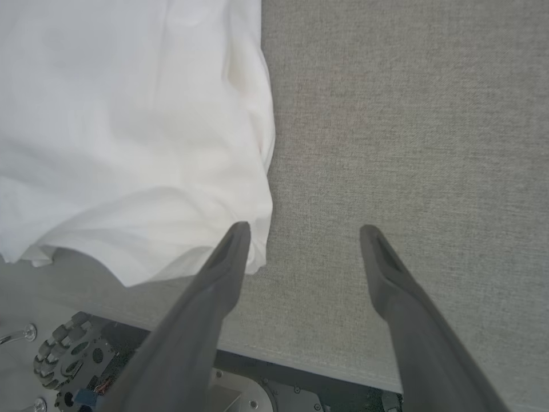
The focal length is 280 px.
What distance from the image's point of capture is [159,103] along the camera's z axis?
0.573 feet

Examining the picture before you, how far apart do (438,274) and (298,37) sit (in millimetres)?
158

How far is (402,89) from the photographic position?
0.147m

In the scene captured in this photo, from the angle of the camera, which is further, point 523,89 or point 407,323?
point 523,89

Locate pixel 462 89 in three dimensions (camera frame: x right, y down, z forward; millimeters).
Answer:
(97, -60, 137)

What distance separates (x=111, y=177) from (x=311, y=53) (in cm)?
14.3

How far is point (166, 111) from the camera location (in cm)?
17.3

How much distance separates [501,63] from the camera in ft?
0.428

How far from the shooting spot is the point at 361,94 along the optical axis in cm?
15.4

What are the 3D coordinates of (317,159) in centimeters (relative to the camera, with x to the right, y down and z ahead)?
(2.5, -2.8, 16.5)

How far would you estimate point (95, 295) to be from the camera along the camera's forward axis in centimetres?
24.6

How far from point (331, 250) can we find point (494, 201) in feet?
0.287

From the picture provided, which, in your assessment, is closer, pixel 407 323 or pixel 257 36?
pixel 407 323

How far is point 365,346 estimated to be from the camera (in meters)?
0.159

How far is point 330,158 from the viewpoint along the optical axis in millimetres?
162

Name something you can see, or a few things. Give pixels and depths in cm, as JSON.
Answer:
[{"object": "wheel", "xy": [71, 349], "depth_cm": 49.6}]

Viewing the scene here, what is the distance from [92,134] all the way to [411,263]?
205 millimetres
